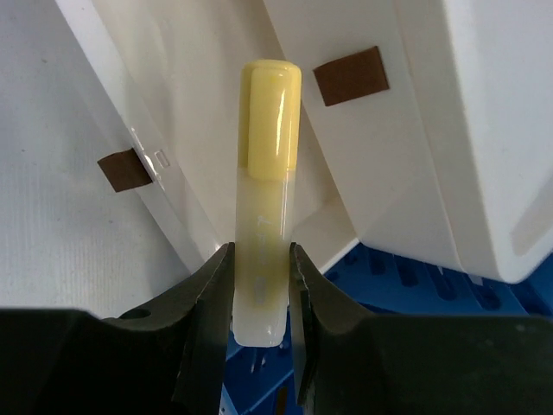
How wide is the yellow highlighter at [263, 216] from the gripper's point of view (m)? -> Approximately 0.023 m.
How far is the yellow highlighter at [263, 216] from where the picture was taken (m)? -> Around 0.132 m.
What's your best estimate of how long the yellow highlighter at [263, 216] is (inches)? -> 4.6 in, roughly.
